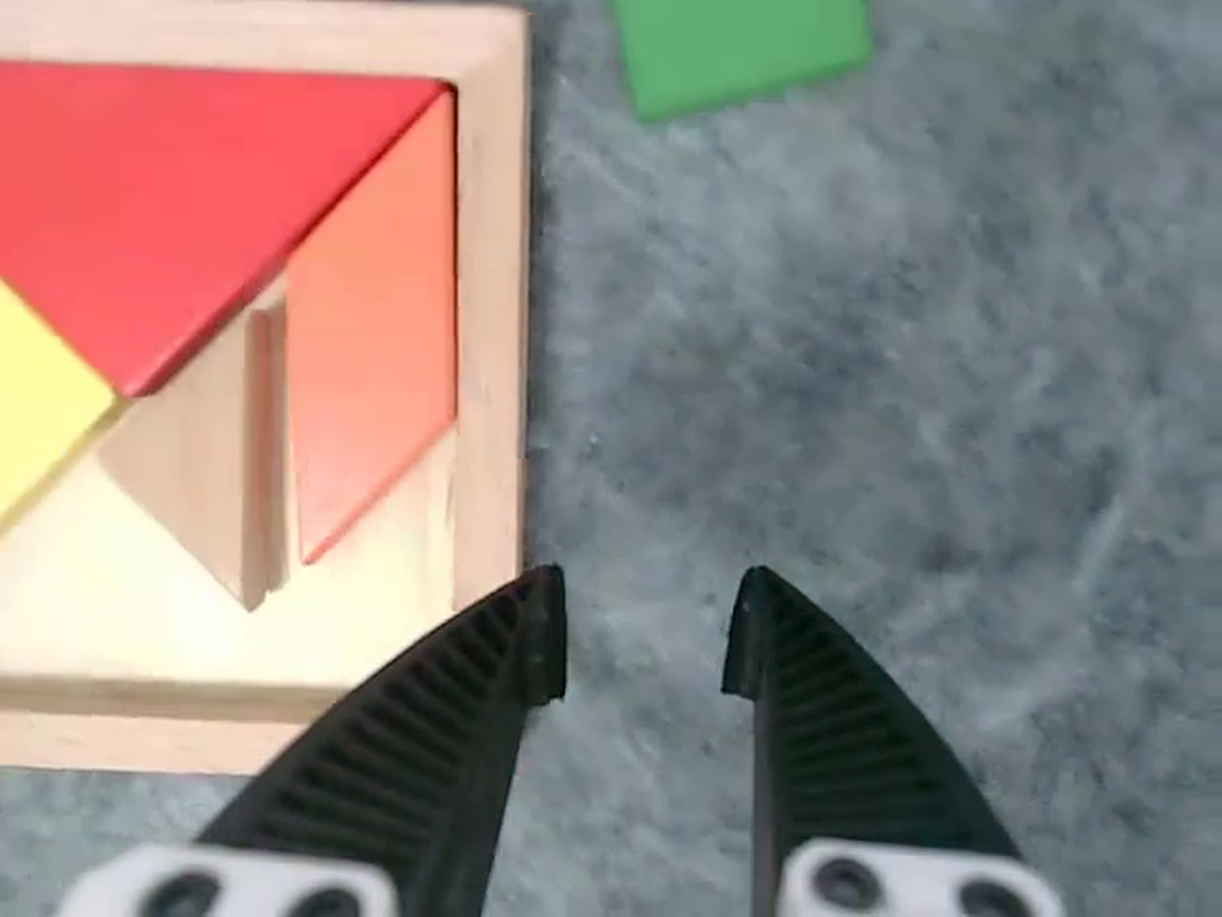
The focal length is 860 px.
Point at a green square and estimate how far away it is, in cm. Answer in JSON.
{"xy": [694, 52], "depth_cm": 12.8}
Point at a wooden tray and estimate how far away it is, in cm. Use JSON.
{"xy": [138, 667], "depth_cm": 15.1}
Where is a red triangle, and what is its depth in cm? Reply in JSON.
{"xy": [163, 190], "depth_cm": 13.1}
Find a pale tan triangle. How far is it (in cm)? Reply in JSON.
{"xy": [193, 449], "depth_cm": 13.9}
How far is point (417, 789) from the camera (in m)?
0.09
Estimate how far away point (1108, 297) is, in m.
0.14
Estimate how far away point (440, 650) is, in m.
0.11
